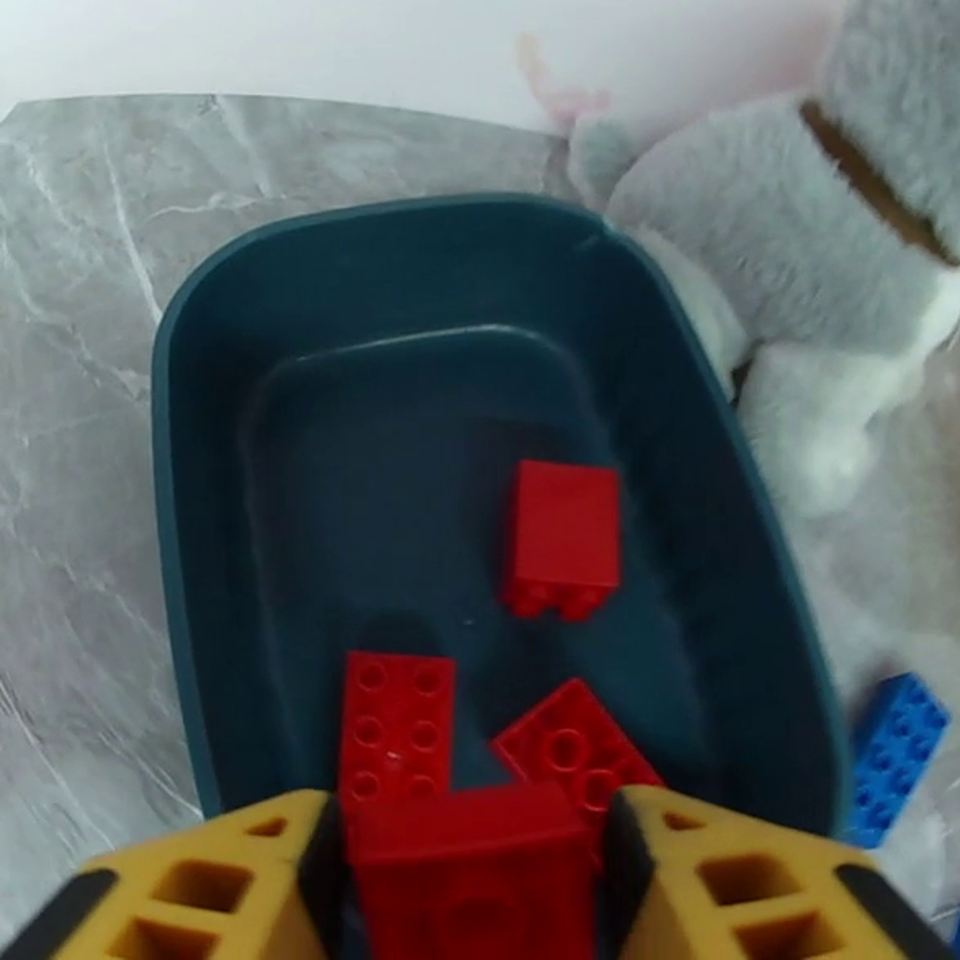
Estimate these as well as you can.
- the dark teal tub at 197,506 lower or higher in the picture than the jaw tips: higher
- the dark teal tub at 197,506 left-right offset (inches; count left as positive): 3.2
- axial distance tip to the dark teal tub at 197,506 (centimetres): 10.0
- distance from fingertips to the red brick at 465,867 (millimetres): 13
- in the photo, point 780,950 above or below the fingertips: below
